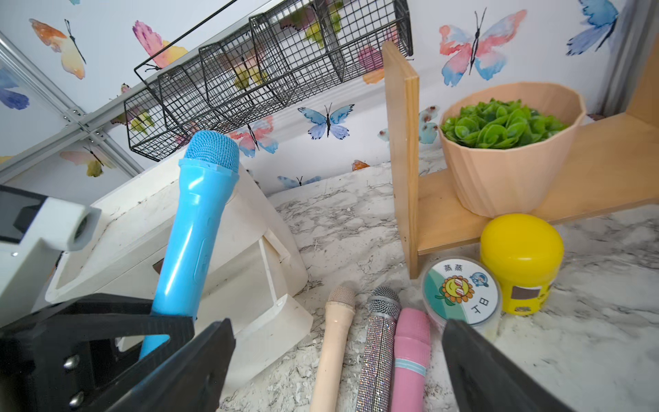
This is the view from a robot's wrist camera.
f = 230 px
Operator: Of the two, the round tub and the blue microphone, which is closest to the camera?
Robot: the blue microphone
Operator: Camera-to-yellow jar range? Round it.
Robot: 0.24 m
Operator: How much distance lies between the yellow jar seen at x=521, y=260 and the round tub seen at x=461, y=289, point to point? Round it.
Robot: 0.07 m
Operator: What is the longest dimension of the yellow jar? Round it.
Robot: 0.12 m
